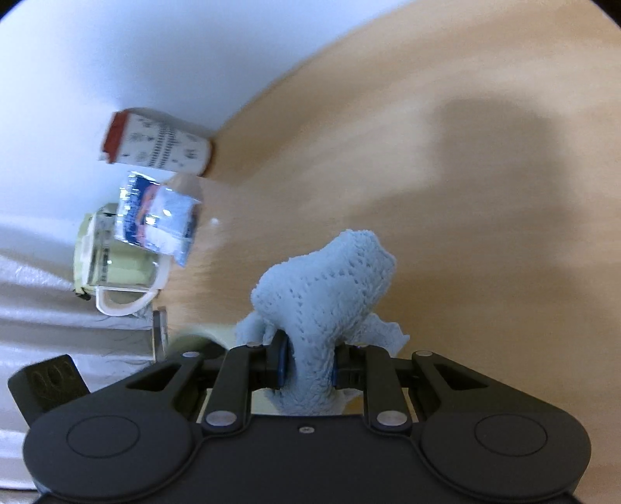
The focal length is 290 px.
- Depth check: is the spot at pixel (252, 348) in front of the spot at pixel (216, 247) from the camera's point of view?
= Yep.
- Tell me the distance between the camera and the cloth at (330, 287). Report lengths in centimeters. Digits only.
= 10.4
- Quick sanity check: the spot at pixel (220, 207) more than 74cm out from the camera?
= Nope.
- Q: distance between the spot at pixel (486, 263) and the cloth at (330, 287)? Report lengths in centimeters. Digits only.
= 10.4
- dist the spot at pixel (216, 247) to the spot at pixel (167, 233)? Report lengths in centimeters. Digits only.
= 11.2
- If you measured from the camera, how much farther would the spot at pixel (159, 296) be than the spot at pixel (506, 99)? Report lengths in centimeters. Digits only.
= 45.5
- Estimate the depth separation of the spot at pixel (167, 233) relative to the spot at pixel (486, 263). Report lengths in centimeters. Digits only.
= 28.2
